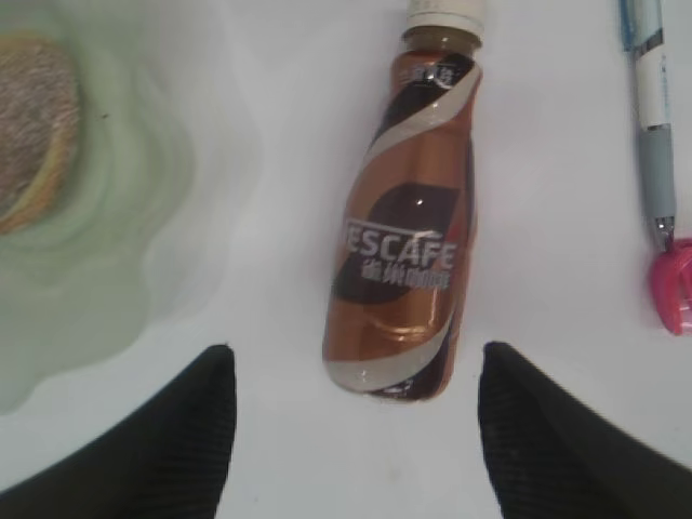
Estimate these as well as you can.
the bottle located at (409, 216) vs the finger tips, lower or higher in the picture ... higher
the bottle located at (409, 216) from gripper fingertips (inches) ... 3.7
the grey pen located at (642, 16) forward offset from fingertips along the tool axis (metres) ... 0.144
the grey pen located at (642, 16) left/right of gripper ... right
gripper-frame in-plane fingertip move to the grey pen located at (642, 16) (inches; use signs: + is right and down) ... [4.8, -3.2]
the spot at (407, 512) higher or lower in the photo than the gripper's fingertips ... lower
